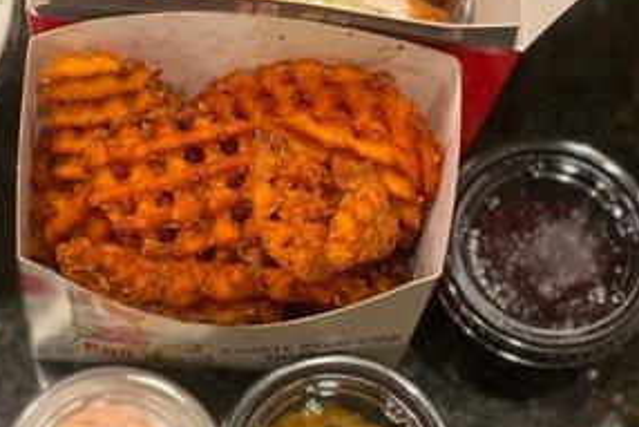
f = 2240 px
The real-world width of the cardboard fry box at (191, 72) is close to 13.0 cm.
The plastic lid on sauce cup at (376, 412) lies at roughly 59.4 cm from the camera.
